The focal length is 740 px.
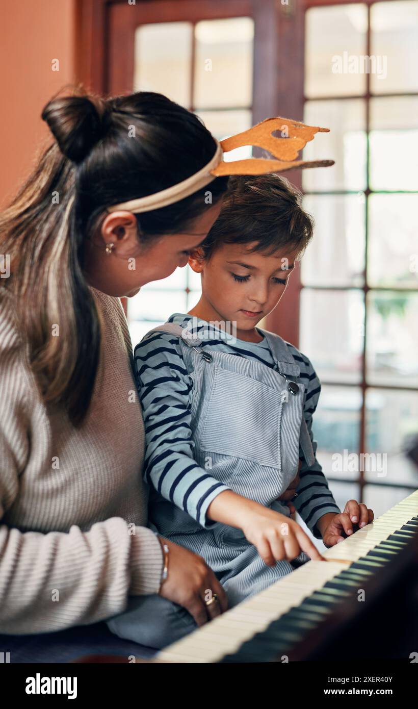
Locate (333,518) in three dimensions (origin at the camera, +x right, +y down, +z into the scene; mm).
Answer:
(226, 299, 1339)

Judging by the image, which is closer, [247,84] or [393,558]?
[393,558]

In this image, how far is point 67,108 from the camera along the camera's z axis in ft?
3.21

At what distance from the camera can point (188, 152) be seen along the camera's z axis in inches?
40.4

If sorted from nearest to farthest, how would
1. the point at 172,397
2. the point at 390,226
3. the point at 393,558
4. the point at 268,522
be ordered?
the point at 393,558 < the point at 268,522 < the point at 172,397 < the point at 390,226

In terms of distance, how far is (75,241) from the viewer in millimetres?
945

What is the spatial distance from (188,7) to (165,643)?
2.60 metres

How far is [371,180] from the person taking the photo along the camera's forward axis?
286cm

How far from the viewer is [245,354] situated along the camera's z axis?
4.47 feet

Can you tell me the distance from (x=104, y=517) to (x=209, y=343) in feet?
1.35

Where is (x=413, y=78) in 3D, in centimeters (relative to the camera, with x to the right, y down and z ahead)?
(78, -105, 279)

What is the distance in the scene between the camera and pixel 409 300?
9.29ft

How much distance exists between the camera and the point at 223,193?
3.74 feet

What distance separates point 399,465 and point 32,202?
2.23 metres

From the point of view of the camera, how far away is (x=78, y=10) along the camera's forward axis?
9.62 feet

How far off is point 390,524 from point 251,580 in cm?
24

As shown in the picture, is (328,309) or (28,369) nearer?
(28,369)

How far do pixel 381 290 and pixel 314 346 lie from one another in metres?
0.34

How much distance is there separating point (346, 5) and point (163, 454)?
228 cm

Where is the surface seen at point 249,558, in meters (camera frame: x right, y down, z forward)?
(0.07, 0.33, 1.19)

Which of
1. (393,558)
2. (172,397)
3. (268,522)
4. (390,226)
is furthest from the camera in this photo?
(390,226)

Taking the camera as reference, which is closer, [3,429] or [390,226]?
[3,429]

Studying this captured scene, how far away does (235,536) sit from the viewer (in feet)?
3.95
